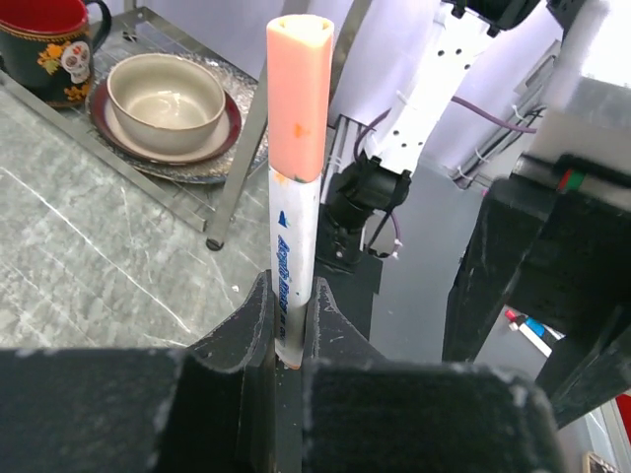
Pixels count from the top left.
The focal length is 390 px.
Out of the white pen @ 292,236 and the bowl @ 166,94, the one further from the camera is the bowl.
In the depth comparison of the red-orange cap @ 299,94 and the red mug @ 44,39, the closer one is the red-orange cap.
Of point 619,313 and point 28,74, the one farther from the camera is point 28,74.
